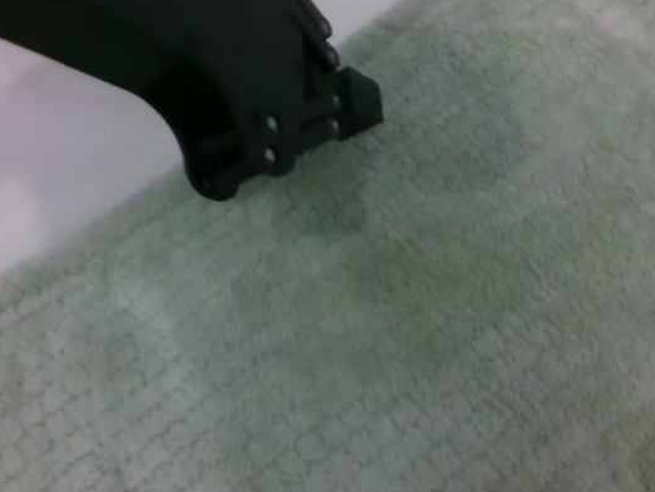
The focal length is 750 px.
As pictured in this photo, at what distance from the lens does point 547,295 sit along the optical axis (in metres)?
0.24

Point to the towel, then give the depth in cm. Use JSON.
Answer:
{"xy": [403, 346], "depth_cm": 23.3}

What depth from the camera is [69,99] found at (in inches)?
11.21

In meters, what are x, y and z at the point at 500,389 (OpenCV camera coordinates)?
(0.051, 0.043, 0.226)

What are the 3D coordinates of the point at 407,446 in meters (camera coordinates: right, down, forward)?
(0.023, 0.059, 0.221)

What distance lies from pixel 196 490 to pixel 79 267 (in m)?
0.09

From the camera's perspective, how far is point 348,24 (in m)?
0.29

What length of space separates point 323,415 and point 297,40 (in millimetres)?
112

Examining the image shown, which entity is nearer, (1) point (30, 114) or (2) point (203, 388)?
(2) point (203, 388)

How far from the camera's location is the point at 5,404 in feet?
0.77

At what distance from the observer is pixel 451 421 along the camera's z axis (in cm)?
22.3

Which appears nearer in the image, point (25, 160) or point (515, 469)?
point (515, 469)

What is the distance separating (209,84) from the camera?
188mm

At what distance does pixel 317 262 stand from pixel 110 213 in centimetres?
7.6

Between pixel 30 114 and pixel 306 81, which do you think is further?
pixel 30 114

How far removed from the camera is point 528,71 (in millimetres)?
272

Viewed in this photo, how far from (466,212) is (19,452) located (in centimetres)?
16.0

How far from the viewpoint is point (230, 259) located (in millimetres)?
250
